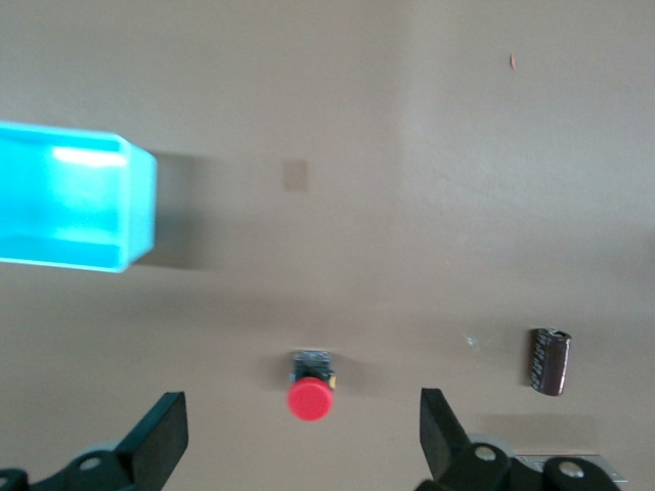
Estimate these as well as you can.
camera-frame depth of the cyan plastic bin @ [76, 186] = 37.7 centimeters.
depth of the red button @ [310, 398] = 33.5 centimeters.
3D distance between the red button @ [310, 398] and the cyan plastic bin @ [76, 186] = 29.6 centimeters.
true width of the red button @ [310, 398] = 3.8 centimeters.
